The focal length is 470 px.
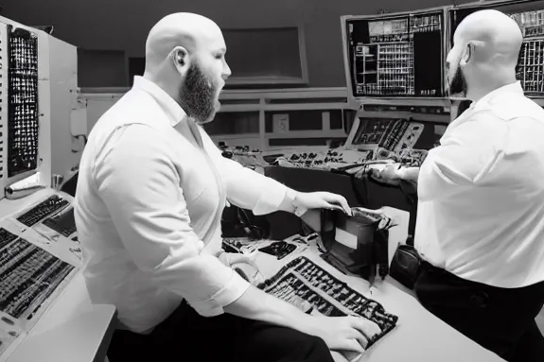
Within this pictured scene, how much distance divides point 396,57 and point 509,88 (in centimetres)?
158

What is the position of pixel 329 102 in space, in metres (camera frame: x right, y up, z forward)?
(0.44, 0.61, 3.61)

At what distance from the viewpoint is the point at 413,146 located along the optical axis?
9.74 ft

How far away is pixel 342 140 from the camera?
12.0 ft

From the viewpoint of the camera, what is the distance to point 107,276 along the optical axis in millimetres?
1086

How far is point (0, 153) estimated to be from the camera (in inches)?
69.6

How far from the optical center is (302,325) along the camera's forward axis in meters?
1.00

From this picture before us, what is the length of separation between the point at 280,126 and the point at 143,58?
1349mm

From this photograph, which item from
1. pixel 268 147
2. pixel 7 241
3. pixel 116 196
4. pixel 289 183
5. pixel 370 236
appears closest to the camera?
pixel 116 196

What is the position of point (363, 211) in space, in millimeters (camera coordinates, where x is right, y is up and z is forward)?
(286, -94, 1475)

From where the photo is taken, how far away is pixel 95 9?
3.70 metres

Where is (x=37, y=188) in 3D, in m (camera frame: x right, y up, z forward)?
(-1.04, -0.03, 2.07)

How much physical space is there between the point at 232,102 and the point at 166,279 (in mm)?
3060

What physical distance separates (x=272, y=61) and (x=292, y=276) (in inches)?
123

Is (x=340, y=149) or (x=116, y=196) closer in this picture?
(x=116, y=196)

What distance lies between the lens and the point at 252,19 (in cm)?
396

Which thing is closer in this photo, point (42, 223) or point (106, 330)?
point (106, 330)

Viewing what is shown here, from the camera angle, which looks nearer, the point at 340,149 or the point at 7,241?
the point at 7,241

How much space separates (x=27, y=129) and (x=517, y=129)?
1.85 m

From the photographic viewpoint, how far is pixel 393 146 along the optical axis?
3070 mm

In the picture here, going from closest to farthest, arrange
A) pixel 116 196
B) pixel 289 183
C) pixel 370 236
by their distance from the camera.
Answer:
pixel 116 196 → pixel 370 236 → pixel 289 183

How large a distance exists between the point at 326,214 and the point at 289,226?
52.9 inches

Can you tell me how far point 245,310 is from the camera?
99cm
